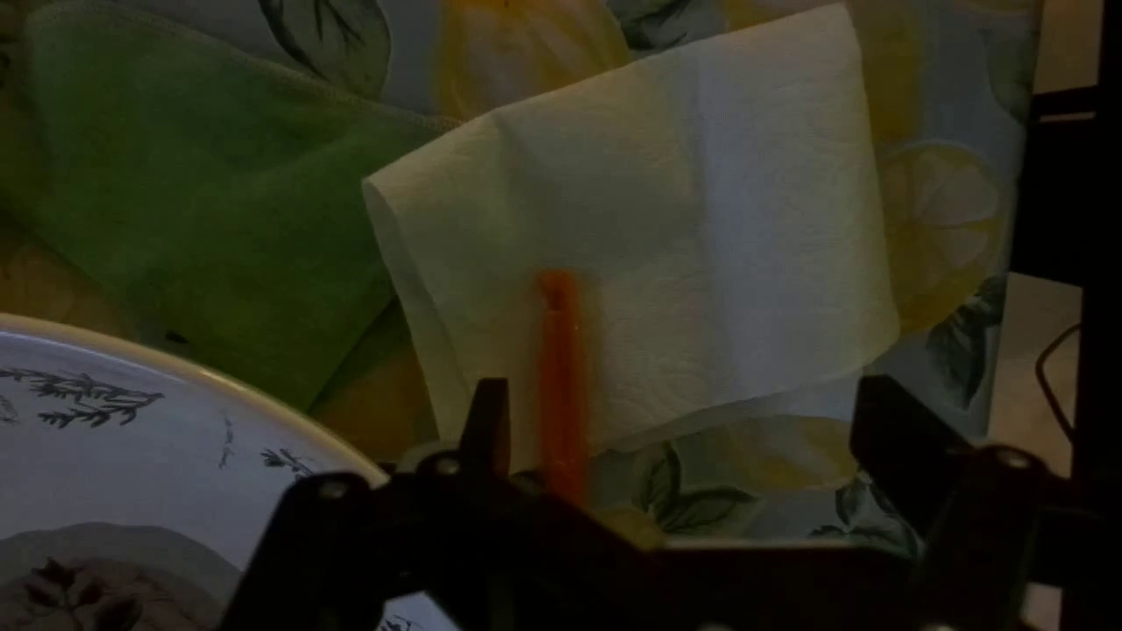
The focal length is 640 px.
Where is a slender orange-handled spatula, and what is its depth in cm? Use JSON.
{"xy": [564, 377], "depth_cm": 23.5}
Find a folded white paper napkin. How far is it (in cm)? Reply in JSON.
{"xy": [754, 227], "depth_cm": 23.3}
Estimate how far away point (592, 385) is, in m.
0.241
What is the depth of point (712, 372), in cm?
24.0
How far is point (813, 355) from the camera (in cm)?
23.2
